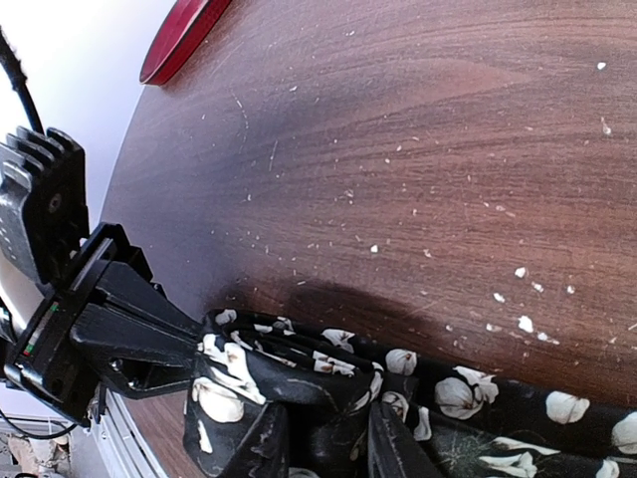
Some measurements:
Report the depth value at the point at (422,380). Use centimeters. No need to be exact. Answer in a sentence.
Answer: The point at (422,380) has a depth from the camera of 10 cm.
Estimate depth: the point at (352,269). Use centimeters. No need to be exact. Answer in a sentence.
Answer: The point at (352,269) appears at a camera distance of 13 cm.
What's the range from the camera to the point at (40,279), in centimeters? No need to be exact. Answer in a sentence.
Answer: The z-distance from the camera to the point at (40,279) is 9 cm.
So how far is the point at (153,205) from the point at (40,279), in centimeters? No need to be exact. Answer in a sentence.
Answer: In the real scene, the point at (153,205) and the point at (40,279) are separated by 23 cm, point to point.
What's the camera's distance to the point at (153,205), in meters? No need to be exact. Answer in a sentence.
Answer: Relative to the camera, the point at (153,205) sits at a depth of 0.30 m.
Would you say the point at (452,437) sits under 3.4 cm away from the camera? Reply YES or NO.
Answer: NO
